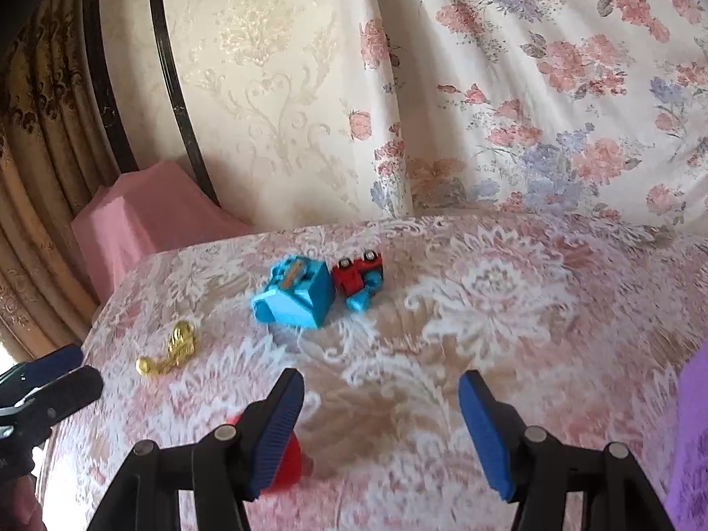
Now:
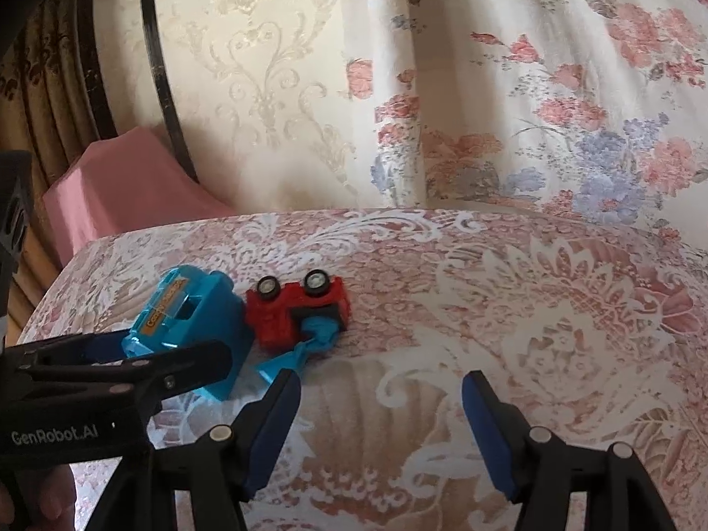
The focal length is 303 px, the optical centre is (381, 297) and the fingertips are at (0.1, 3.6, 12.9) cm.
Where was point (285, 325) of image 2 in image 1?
[358, 278]
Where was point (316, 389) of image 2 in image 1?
[375, 309]
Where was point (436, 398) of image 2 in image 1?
[432, 302]
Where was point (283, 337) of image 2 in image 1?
[358, 284]
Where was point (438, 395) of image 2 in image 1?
[433, 301]
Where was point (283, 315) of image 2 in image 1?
[356, 274]
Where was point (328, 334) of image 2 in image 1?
[378, 280]
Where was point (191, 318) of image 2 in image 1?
[312, 279]
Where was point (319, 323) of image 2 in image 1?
[374, 276]
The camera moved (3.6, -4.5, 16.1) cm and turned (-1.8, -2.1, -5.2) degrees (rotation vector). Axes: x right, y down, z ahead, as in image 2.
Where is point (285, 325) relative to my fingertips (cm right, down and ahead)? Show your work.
In image 1: (358, 278)
Lens distortion: small
With the camera's turn undone = (358, 278) rotated by (1.8, 2.1, 5.2) degrees = (371, 267)
Shift in x = 371 - 285 = 86 px
Pixels from centre = 371 - 381 = -10 px
Depth = (focal length · move right - pixels from centre · move ahead) / shift = (303 · 3.6 - (-10) · 16.1) / 86 = (1090.8 - (-161)) / 86 = 1251.8 / 86 = 14.6 cm
Right of the camera ≈ -4.8 cm
Down from the camera ≈ 1.4 cm
Offset = (right, down, depth) - fingertips = (-4.8, 1.4, 14.6) - (0.1, 3.6, 12.9) = (-4.9, -2.2, 1.7) cm
Between the fingers? no
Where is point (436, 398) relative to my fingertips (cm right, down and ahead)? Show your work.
In image 1: (432, 302)
Lens distortion: small
With the camera's turn undone = (432, 302) rotated by (1.8, 2.1, 5.2) degrees = (443, 298)
Shift in y = 298 - 398 = -100 px
Pixels from centre = 298 - 297 = 1 px
Depth = (focal length · move down - pixels from centre · move ahead) / shift = (303 · (-4.5) - 1 · 16.1) / (-100) = (-1363.5 - 16.1) / (-100) = -1379.6 / (-100) = 13.8 cm
Right of the camera ≈ 2.6 cm
Down from the camera ≈ 4.8 cm
Offset = (right, down, depth) - fingertips = (2.6, 4.8, 13.8) - (0.1, 3.6, 12.9) = (2.5, 1.2, 0.9) cm
Between the fingers? maybe
